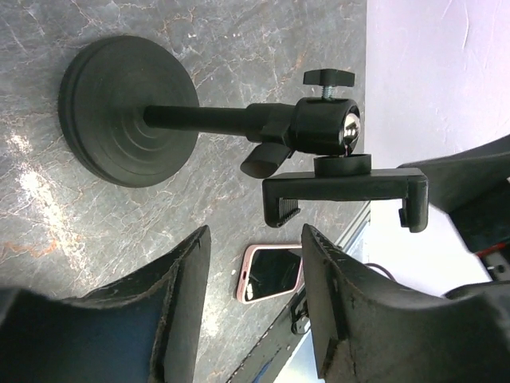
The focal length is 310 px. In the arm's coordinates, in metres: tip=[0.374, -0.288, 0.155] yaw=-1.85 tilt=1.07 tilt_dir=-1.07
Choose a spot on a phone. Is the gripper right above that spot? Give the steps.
Phone: pixel (272, 269)
Where the gripper would land: (105, 192)
Offset right in the picture ≈ 0.223 m
Offset up in the picture ≈ -0.150 m
Picture right, in the arm's axes = (cos(yaw), sin(yaw)) = (cos(-1.85), sin(-1.85)) = (-0.276, -0.961)
Picture up, in the arm's axes = (-sin(yaw), cos(yaw)) = (0.961, -0.276)
Move = offset right × picture right + offset up × picture up = 0.223 × (-0.276, -0.961) + (-0.150) × (0.961, -0.276) = (-0.206, -0.173) m
Goal = tip + move = (0.374, -0.288) + (-0.206, -0.173) = (0.168, -0.461) m
Length of the move = √((-0.206)² + (-0.173)²) = 0.269 m
Lined up (within 0.02 m)? 0.269 ≥ 0.02, so no
